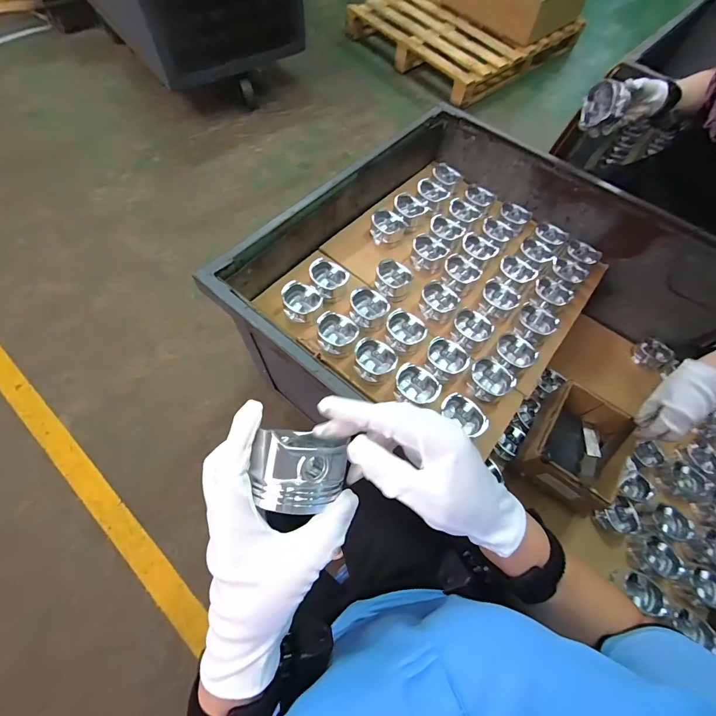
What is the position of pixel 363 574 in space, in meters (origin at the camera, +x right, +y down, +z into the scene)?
(0.009, 0.334, 0.547)

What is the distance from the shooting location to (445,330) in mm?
701

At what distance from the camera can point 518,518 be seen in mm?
270

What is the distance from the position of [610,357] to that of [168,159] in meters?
2.12

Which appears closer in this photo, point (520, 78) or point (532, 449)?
point (532, 449)

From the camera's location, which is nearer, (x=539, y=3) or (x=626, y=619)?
(x=626, y=619)

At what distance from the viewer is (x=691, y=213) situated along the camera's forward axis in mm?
918

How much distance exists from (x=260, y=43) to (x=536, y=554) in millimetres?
2238

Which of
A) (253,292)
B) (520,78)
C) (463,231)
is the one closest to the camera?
(253,292)

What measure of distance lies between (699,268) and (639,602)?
0.70 metres

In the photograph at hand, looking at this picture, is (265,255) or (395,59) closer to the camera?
(265,255)

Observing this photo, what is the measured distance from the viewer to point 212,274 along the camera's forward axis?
59.4cm

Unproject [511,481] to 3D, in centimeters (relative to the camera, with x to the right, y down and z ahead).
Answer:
(32.7, 26.2, 75.4)

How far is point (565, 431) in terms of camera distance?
2.476 ft

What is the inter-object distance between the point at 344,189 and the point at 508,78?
1.93m

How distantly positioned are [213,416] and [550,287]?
3.437 ft

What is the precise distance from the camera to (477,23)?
191.8cm

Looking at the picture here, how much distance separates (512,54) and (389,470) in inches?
95.17

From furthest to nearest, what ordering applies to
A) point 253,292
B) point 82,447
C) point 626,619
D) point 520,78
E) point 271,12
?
point 520,78 → point 271,12 → point 82,447 → point 253,292 → point 626,619

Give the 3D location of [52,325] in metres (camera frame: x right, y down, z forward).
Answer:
(-1.209, -0.129, 1.404)

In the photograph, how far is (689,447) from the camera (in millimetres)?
775

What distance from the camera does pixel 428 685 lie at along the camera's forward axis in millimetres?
208

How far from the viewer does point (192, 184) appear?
6.336ft
